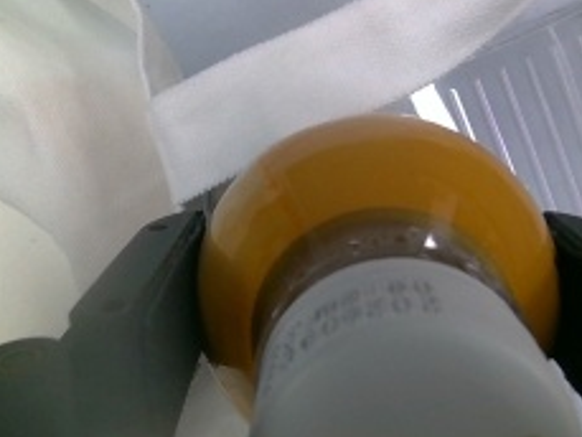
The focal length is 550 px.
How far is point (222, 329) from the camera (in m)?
0.085
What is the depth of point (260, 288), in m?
0.080
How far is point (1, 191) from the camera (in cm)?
14.8
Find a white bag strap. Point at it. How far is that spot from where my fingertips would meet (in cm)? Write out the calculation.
Where the fingertips would meet: at (365, 247), depth ≈ 11.2 cm
White bag strap: at (357, 64), depth ≈ 12.2 cm
Forward = object depth - fingertip depth = 12.2 - 11.2 = 1.0 cm
Right of the fingertips ≈ -0.1 cm
Down from the fingertips ≈ -4.0 cm
Distance = √(forward² + right² + down²) = √(1.0² + (-0.1)² + (-4.0)²) = 4.1 cm
